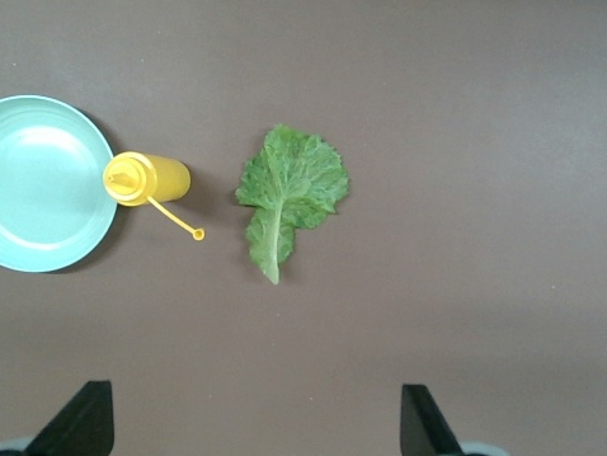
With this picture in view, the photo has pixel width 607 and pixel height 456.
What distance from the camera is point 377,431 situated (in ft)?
1.972

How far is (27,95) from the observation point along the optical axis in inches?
21.07

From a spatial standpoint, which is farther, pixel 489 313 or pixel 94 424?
pixel 489 313

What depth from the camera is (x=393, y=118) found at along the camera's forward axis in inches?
22.19

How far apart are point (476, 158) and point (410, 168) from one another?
77 mm

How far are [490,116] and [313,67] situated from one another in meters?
0.211

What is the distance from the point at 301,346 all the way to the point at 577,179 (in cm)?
37.6

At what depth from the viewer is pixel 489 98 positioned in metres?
0.562

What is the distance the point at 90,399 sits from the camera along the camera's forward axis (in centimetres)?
13.5

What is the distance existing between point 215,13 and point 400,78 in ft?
0.734

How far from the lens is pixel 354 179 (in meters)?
0.571

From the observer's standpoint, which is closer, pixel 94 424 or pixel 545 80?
pixel 94 424

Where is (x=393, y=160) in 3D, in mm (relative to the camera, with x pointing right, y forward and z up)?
(103, 568, 78)

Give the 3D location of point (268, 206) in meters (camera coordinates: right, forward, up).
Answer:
(-0.039, 0.550, 0.024)

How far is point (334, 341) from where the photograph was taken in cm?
58.9

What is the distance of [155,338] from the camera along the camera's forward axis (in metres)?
0.587

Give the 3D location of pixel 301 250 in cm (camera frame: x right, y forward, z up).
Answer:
(-0.2, 57.8, -2.7)

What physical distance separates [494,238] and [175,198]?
0.368m

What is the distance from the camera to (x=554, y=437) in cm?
60.4

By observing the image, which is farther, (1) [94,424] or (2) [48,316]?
(2) [48,316]

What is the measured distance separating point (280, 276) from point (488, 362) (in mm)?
270

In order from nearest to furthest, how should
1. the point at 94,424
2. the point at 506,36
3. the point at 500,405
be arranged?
the point at 94,424 → the point at 506,36 → the point at 500,405

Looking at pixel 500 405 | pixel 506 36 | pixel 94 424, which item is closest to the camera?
pixel 94 424
